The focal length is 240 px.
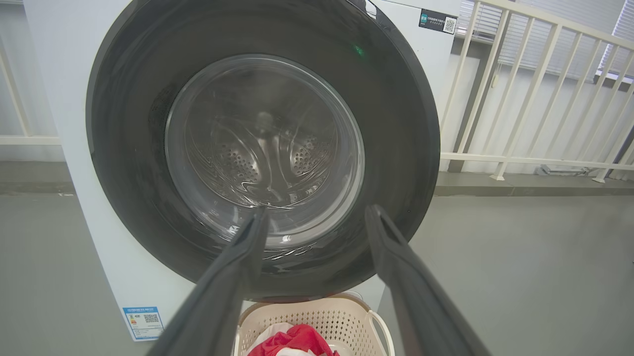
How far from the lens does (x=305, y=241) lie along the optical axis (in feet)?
1.56

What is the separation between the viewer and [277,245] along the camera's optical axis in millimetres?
471

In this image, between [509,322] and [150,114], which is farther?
[509,322]

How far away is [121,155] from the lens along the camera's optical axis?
1.132 ft

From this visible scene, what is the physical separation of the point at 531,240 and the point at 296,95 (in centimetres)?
139.9

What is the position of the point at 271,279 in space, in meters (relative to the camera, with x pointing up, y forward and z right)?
(-0.159, 0.438, -0.085)

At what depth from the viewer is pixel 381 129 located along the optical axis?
0.34m

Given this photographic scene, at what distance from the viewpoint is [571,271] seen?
97.1cm

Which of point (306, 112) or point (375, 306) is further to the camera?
point (375, 306)

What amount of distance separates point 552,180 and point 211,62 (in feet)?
8.22

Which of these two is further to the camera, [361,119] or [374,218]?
[361,119]

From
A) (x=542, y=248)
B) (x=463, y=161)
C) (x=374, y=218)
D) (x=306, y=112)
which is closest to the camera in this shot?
(x=374, y=218)

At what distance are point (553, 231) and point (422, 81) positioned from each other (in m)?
1.55

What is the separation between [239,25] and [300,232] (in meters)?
0.35

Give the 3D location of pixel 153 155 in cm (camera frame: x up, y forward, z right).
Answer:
(6.0, 37.8, -26.1)

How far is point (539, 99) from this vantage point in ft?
5.14

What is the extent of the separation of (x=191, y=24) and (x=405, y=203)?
0.38 m

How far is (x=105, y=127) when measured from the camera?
31.9 cm

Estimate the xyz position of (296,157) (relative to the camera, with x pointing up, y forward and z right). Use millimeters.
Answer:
(67, 464, -40)

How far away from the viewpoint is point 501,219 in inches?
53.22

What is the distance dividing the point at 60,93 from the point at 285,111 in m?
0.33

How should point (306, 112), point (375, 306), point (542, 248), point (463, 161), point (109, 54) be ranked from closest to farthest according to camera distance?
1. point (109, 54)
2. point (306, 112)
3. point (375, 306)
4. point (542, 248)
5. point (463, 161)

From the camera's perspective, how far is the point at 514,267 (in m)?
0.97
